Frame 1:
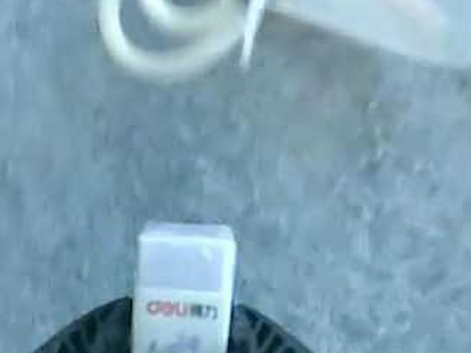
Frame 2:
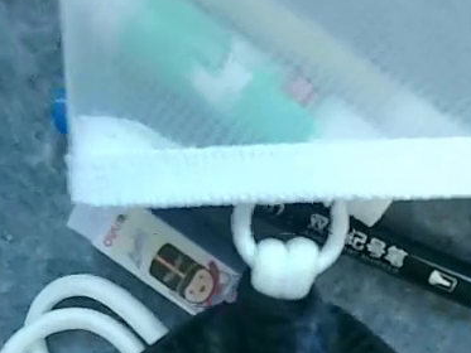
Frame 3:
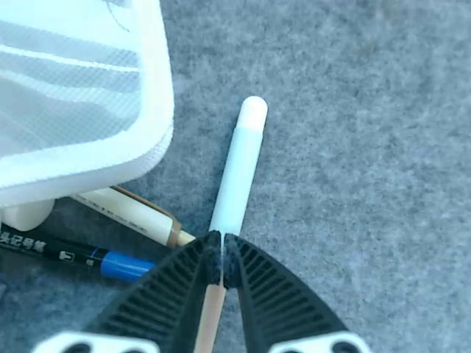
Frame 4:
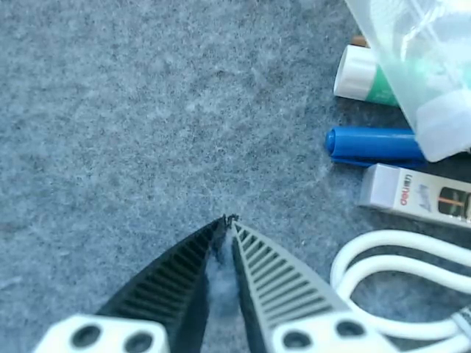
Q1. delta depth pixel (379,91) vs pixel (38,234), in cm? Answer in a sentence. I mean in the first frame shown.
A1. Depth difference is 5.6 cm.

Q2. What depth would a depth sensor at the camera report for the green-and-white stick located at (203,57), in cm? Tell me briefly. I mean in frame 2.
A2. Looks like 13.4 cm.

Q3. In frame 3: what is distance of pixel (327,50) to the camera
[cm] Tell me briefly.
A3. Close to 14.7 cm.

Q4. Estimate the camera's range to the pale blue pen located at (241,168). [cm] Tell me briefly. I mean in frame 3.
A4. Maybe 13.2 cm.

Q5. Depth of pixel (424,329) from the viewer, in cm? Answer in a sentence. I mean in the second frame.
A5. The depth is 13.6 cm.

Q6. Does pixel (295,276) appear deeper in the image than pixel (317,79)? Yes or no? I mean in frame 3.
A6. no

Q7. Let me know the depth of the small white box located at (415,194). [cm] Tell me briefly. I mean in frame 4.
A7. Estimated at 12.3 cm.

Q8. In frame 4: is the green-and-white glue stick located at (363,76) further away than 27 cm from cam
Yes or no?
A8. no

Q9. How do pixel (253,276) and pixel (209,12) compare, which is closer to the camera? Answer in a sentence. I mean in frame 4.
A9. The closer one is pixel (253,276).

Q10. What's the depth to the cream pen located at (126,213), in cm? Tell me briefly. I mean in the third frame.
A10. Around 12.8 cm.

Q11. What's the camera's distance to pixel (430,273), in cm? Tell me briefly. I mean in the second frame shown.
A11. 12.4 cm, roughly.

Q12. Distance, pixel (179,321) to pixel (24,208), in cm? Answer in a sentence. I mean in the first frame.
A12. My estimate is 15.1 cm.

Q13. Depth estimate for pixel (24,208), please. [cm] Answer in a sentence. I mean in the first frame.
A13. That's 24.1 cm.

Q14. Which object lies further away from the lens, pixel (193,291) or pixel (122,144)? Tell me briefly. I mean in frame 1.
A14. Pixel (122,144), I'd say.

